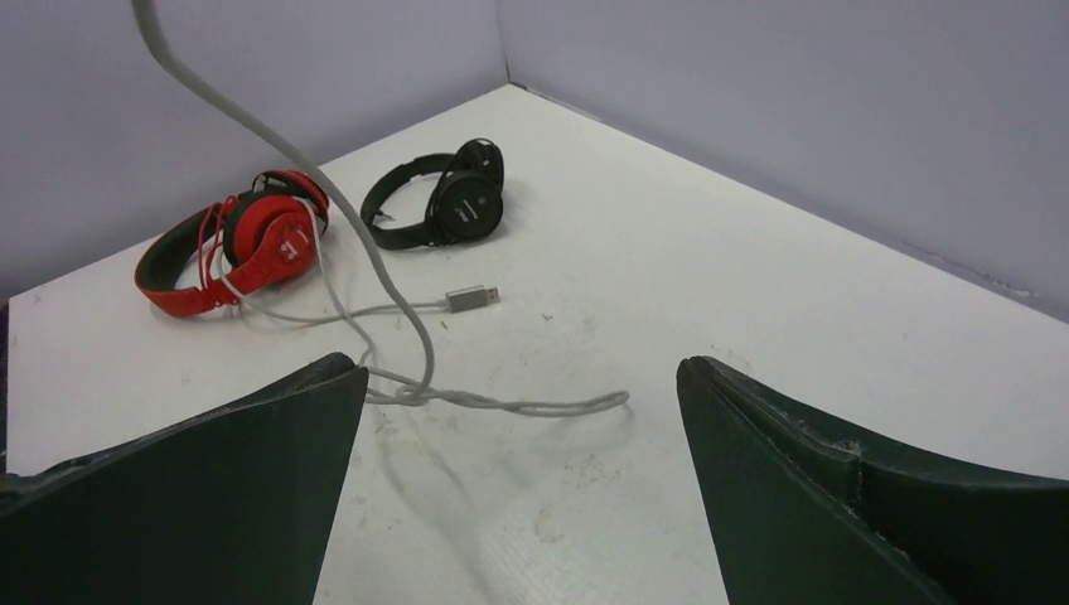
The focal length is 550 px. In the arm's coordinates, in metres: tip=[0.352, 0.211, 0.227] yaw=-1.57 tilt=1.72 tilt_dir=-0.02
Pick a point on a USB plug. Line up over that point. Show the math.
USB plug: at (472, 299)
Where the gripper would land: below the image
Offset right in the image ≈ -0.073 m
Offset up in the image ≈ 0.278 m
Image right, in the arm's axes = (cos(yaw), sin(yaw)) = (cos(-1.57), sin(-1.57)) = (0.001, -1.000)
Image up, in the arm's axes = (-sin(yaw), cos(yaw)) = (1.000, 0.001)
Move = offset right × image right + offset up × image up = -0.073 × (0.001, -1.000) + 0.278 × (1.000, 0.001) = (0.278, 0.073) m
Target = tip + move = (0.352, 0.211) + (0.278, 0.073) = (0.630, 0.284) m
Distance to move = √(0.278² + 0.073²) = 0.287 m
Lined up before the move (within 0.02 m)? 0.287 ≥ 0.02, so no
